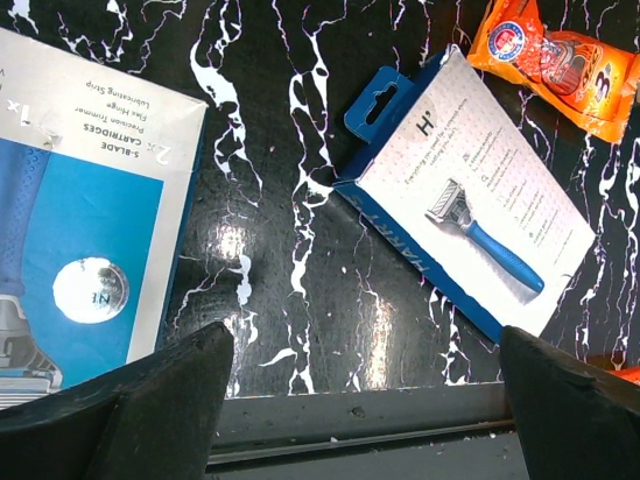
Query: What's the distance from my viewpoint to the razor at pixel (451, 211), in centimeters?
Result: about 28.6 centimeters
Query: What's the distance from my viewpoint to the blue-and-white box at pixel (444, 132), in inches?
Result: about 11.0 inches
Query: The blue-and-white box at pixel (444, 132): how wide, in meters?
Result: about 0.117 meters
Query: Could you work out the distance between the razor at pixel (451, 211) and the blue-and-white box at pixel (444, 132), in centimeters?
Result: about 4.9 centimeters
